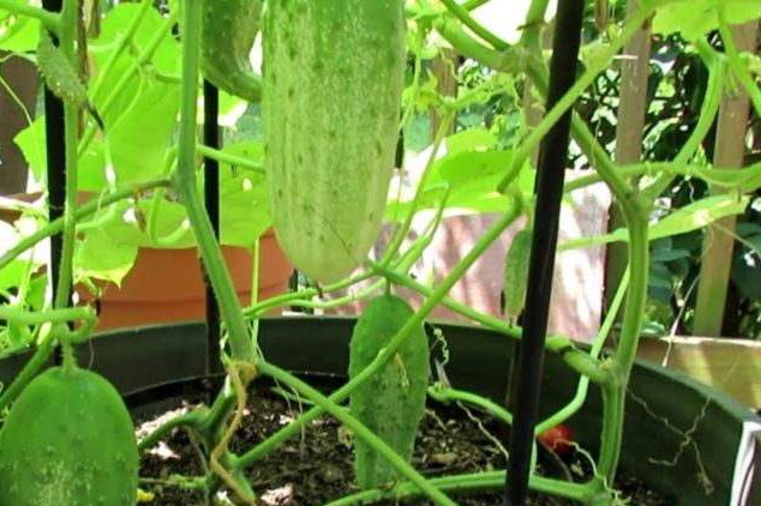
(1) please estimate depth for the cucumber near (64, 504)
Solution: ~69.2 cm.
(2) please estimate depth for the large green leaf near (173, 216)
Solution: ~101.1 cm.
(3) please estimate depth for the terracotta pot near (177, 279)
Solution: ~129.1 cm.
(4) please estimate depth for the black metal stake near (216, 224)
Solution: ~92.4 cm.
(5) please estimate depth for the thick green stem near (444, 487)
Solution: ~85.5 cm.
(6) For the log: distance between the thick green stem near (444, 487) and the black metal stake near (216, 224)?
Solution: ~22.5 cm.
